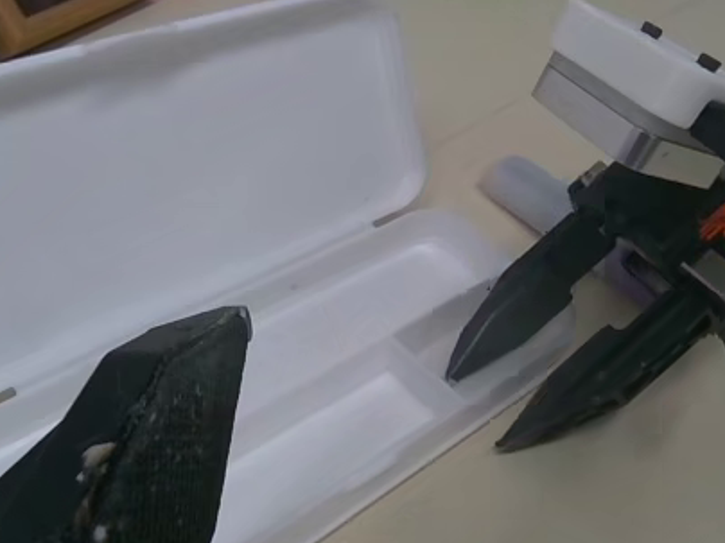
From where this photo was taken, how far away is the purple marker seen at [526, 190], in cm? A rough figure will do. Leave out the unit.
32

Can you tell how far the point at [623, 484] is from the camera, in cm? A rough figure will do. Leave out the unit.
21

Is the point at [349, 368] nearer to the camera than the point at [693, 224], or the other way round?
point at [693, 224]

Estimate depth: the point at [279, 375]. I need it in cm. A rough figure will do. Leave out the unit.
25

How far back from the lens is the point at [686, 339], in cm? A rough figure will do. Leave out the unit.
21

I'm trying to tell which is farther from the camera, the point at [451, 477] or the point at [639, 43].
point at [451, 477]

